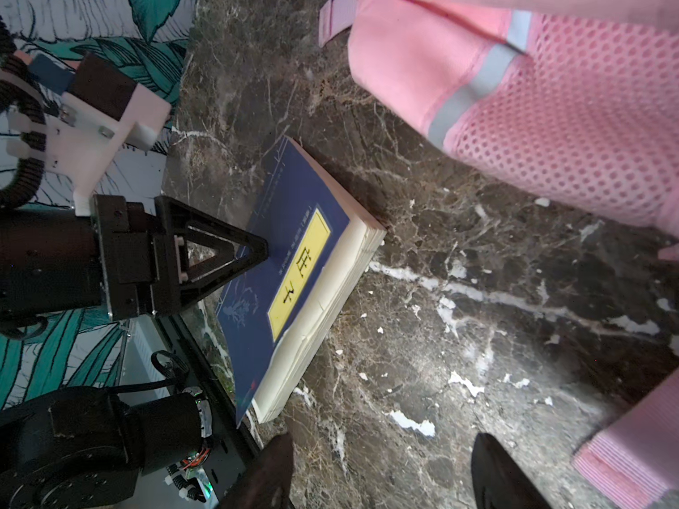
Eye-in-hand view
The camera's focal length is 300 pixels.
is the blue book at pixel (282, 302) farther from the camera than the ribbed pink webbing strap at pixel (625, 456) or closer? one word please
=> Farther
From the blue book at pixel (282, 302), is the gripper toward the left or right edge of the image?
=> Right
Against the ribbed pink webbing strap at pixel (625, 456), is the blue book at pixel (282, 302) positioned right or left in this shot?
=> Left
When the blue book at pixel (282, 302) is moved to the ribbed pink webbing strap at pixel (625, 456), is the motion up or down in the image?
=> Down
